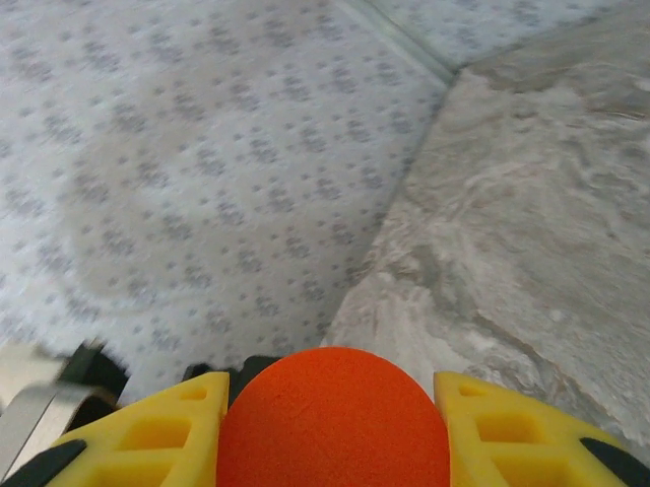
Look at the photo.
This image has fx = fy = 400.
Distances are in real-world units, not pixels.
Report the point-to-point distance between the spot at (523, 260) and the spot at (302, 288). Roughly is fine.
About 41 cm.
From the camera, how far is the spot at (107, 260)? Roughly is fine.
Close to 60 cm.
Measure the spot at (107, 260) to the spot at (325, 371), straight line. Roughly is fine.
The distance is about 61 cm.
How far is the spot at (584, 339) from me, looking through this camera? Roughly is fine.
It's about 32 cm away.
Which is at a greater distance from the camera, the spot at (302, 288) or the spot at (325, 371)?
The spot at (302, 288) sits farther back.
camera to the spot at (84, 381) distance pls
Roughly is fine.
Roughly 13 cm from the viewpoint.
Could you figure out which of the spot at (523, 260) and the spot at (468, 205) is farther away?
The spot at (468, 205) is more distant.
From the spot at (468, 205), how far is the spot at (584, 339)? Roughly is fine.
I'd say 23 cm.
